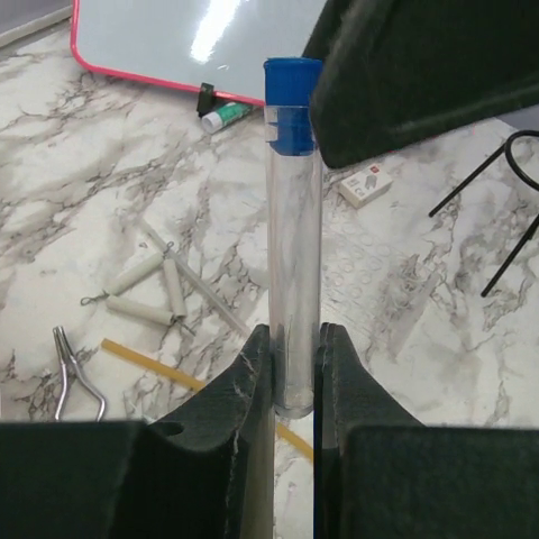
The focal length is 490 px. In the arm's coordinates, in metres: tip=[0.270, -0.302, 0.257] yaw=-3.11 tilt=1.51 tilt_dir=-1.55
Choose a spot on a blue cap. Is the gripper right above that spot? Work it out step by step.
Blue cap: at (291, 72)
Where the gripper would land: (303, 336)
Gap right in the image ≈ -0.015 m
Gap up in the image ≈ 0.014 m
Image right, in the arm's axes = (cos(yaw), sin(yaw)) = (cos(-3.11), sin(-3.11)) = (-1.000, -0.032)
Image up, in the arm's axes = (-sin(yaw), cos(yaw)) = (0.032, -1.000)
Move = gap right · image right + gap up · image up = -0.015 · (-1.000, -0.032) + 0.014 · (0.032, -1.000) = (0.015, -0.014) m
Target = tip + move = (0.270, -0.302) + (0.015, -0.014) = (0.285, -0.316) m
Length of the move = √(0.015² + (-0.014)²) = 0.021 m
Lined up (within 0.02 m)? 0.021 ≥ 0.02, so no
